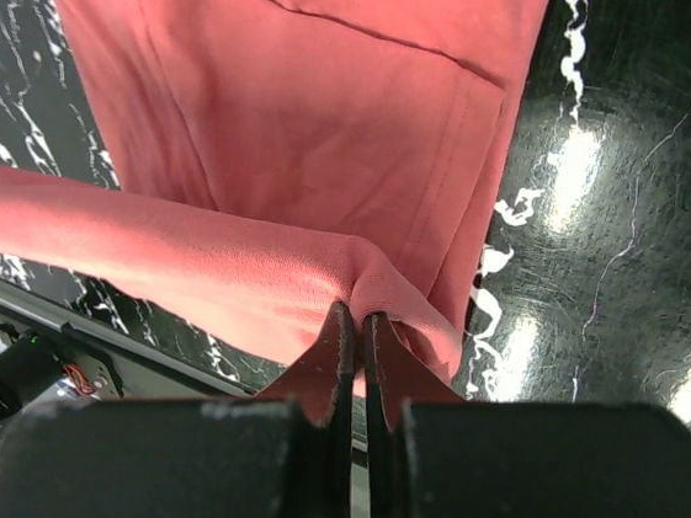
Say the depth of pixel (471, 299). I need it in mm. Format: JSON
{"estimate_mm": 257}
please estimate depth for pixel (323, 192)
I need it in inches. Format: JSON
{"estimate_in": 9.5}
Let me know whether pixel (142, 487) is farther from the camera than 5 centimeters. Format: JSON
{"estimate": false}
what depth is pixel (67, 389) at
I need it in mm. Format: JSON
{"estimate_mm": 589}
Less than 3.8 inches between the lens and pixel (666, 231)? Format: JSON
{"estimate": false}
